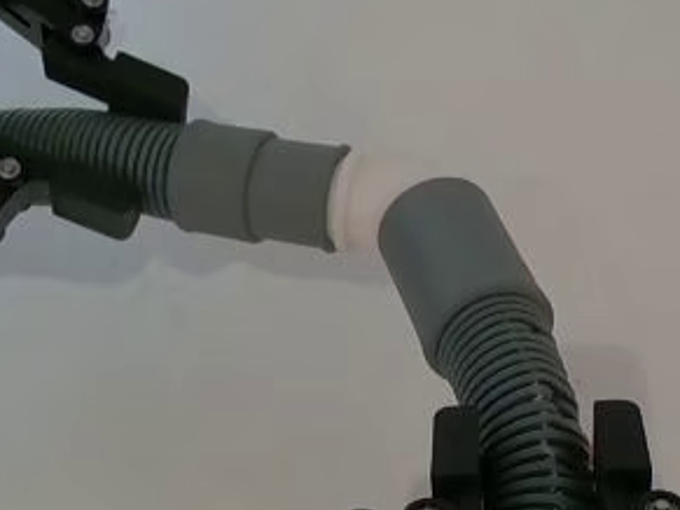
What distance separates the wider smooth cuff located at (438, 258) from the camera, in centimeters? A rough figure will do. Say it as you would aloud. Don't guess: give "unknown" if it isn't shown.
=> eighteen centimetres
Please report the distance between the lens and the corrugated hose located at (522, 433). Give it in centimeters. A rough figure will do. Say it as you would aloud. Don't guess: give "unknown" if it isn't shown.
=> seventeen centimetres
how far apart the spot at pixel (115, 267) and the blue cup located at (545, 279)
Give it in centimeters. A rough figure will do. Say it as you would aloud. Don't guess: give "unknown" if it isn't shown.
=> unknown
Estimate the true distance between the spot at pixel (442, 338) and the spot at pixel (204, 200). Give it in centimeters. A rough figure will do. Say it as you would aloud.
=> six centimetres
